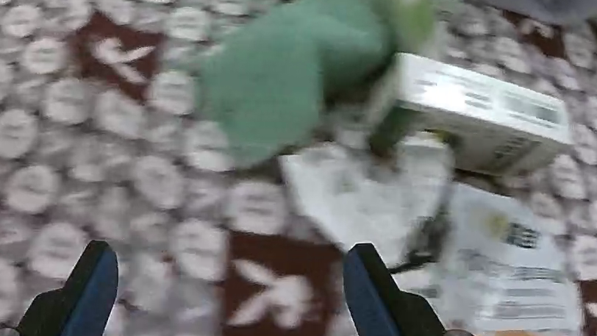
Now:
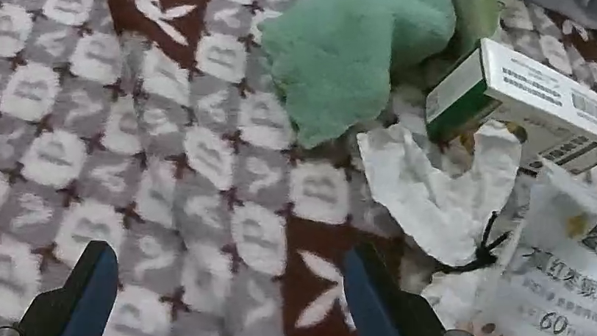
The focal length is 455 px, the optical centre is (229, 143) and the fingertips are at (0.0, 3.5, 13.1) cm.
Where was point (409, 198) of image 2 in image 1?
[338, 209]
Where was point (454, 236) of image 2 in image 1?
[384, 241]
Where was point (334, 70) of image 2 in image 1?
[261, 97]
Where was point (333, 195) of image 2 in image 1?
[270, 208]
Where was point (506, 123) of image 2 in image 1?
[435, 131]
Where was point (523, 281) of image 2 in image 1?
[472, 282]
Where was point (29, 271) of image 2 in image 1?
[9, 282]
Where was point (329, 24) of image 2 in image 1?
[256, 55]
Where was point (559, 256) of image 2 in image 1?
[494, 257]
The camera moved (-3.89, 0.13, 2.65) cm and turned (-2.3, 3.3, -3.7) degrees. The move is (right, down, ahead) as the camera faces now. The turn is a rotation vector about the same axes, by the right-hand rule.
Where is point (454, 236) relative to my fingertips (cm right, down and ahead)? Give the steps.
Match in image 1: (384, 241)
Lens distortion: too large to triangulate
Depth ~ 16.4 cm
Right of the camera ~ 9.0 cm
Down from the camera ~ 3.7 cm
From the fingertips = (right, down, depth) - fingertips = (9.0, 3.7, 16.4) - (0.0, 3.5, 13.1) = (9.0, 0.2, 3.3) cm
Between the fingers? no
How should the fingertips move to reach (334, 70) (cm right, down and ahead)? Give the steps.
Match in image 1: (261, 97)
Lens distortion: small
Without the rotation = (261, 97) rotated by (2.3, -3.3, 3.7) degrees = (238, 80)
Disparity in x = 238 - 334 = -96 px
Pixels from centre = 238 - 229 = 9 px
Depth = (focal length * move right - pixels from centre * move ahead) / disparity = (455 * (-3.89) - 9 * 2.65) / (-96) = (-1769.95 - 23.85) / (-96) = -1793.8 / (-96) = 18.7 cm
Right of the camera ~ 4.4 cm
Down from the camera ~ -3.1 cm
From the fingertips = (right, down, depth) - fingertips = (4.4, -3.1, 18.7) - (0.0, 3.5, 13.1) = (4.4, -6.6, 5.6) cm
Between the fingers? no
